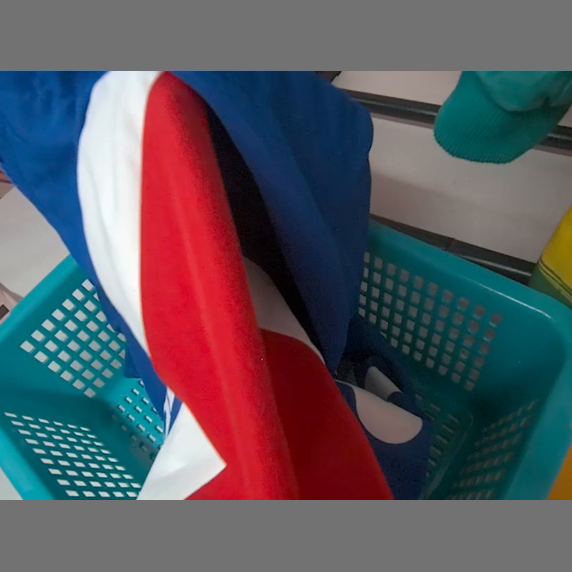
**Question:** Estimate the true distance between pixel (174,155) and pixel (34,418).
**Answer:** Roughly 11.0 inches

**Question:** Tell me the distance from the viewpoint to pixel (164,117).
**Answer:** Roughly 4.5 inches

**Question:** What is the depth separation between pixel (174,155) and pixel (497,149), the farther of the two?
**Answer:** Roughly 3.5 inches

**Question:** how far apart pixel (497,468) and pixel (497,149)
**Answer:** Roughly 6.1 inches

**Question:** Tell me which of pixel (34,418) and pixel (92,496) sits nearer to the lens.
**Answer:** Pixel (92,496)

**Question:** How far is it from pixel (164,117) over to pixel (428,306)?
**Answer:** Roughly 8.4 inches

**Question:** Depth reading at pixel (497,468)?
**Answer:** Roughly 8.6 inches

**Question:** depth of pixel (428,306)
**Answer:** Roughly 10.9 inches

